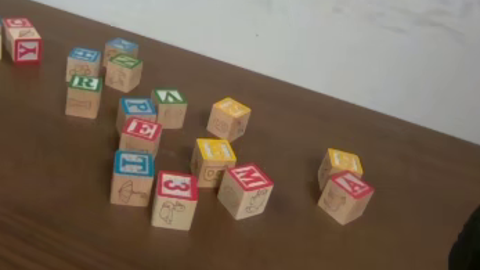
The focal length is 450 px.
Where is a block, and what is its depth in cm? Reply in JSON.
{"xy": [176, 200], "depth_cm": 32.8}
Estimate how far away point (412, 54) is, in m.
0.567
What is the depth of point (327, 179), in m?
0.416
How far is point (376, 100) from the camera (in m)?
0.604
